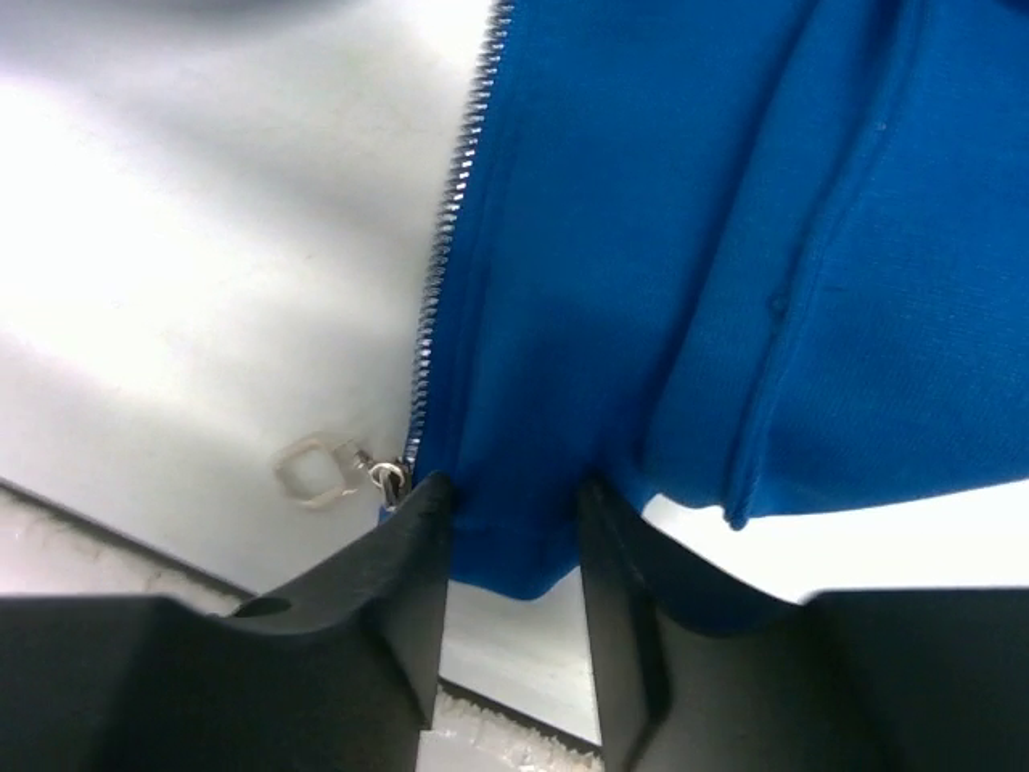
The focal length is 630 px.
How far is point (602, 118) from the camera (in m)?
0.13
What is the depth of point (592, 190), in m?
0.13
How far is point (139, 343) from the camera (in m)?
0.15
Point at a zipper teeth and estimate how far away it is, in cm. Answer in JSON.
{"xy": [499, 23], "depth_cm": 12.7}
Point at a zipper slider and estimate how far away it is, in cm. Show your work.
Pixel: (319, 470)
Edges: (273, 469), (410, 474)
Apparent size = √((410 − 273)² + (474 − 469)²) = 137 px
Actual size ≈ 3.6 cm
Depth = focal length × actual size ÷ apparent size = 630 × 3.6 ÷ 137 = 16.6 cm
